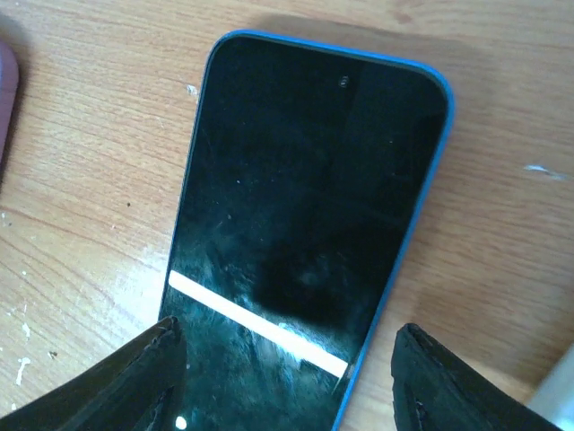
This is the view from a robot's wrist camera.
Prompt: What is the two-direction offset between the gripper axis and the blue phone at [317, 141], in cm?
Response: The sideways and vertical offset from the gripper's axis to the blue phone at [317, 141] is 0.7 cm right and 4.6 cm up.

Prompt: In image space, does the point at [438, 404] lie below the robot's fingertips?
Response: Yes.

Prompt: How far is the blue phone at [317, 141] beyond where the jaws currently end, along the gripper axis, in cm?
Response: Along the tool axis, the blue phone at [317, 141] sits beyond the tool tip by 2.5 cm.

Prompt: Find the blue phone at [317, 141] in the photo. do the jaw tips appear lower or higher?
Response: The jaw tips are lower in the photo.

